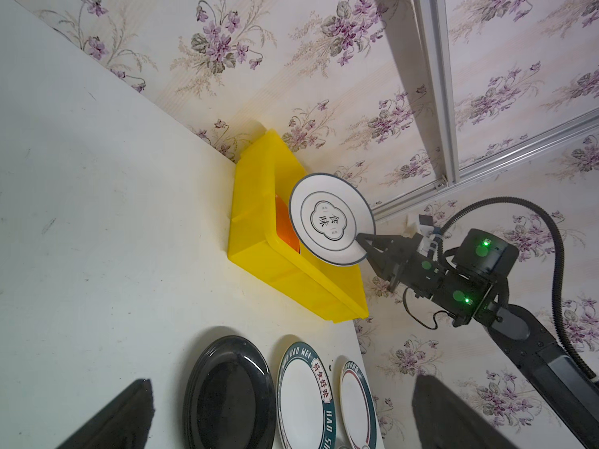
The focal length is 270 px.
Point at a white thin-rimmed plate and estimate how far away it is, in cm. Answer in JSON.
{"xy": [329, 211], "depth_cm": 51.6}
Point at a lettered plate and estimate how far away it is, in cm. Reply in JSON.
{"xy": [305, 396], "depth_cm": 45.8}
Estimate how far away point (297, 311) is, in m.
0.545
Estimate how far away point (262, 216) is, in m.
0.392
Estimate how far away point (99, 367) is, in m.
0.232
